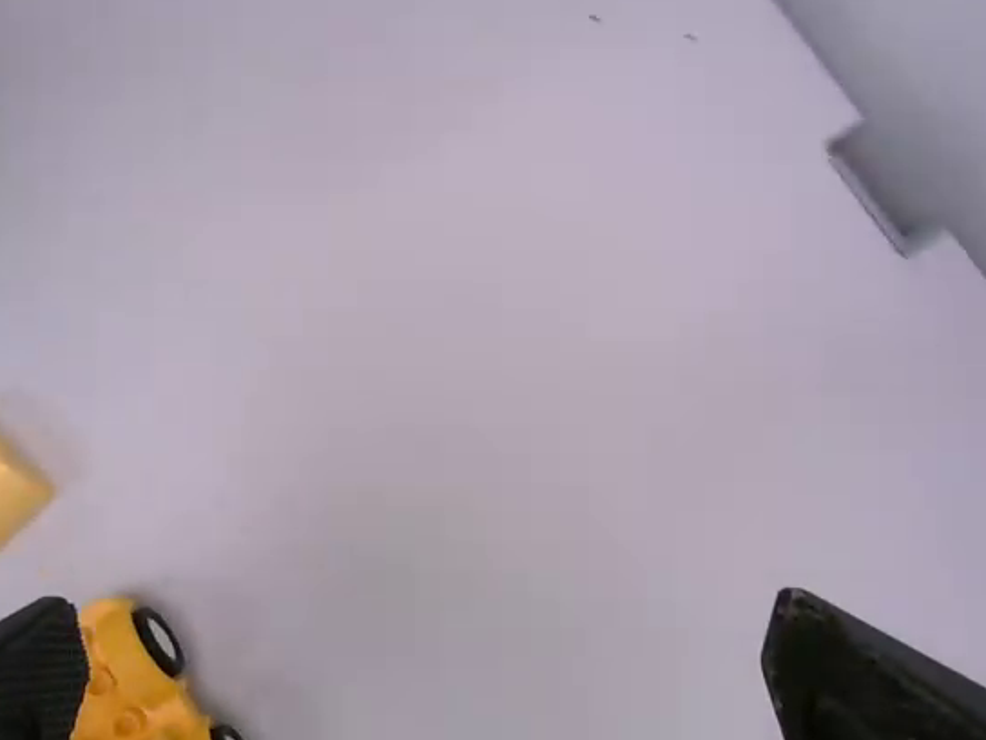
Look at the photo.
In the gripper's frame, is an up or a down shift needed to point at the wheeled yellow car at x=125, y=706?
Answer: down
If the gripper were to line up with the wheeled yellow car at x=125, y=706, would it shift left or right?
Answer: left
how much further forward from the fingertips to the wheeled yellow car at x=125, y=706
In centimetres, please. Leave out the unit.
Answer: 8.5
